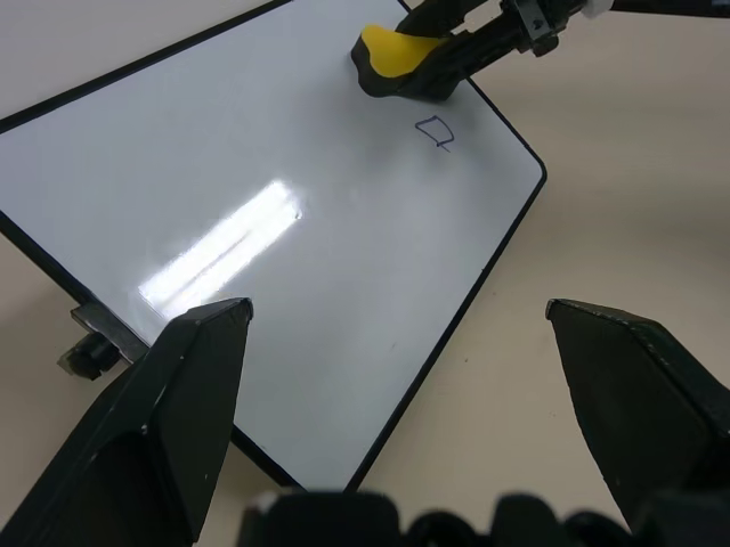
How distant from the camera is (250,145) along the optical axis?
0.21 meters

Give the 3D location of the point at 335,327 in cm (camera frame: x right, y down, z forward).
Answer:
(-1.4, 2.4, 21.1)

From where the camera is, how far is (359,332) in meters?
0.22

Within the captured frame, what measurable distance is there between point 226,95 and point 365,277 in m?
0.11

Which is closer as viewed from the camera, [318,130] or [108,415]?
[108,415]

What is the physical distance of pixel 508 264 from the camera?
276mm

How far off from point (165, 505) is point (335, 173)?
0.632 feet

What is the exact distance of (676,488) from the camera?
0.06 m

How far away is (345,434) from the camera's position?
19.7 cm

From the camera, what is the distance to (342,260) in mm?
223

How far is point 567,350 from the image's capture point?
0.10 metres

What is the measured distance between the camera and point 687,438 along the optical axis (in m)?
0.06

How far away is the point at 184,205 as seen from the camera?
191 millimetres

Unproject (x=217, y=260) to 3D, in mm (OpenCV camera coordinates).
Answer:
(-63, -6, 192)

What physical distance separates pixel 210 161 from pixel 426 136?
0.14m

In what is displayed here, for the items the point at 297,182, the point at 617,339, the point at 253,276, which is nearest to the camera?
the point at 617,339

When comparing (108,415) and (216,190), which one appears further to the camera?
(216,190)

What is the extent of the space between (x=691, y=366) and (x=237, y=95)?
0.704 ft

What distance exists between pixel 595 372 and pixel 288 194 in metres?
0.17

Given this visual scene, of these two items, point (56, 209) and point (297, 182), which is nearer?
point (56, 209)

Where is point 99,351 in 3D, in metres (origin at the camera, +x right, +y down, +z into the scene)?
(-0.093, 0.027, 0.156)

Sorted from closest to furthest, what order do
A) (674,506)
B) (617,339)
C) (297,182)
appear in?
(674,506) → (617,339) → (297,182)

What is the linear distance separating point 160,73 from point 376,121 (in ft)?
0.38
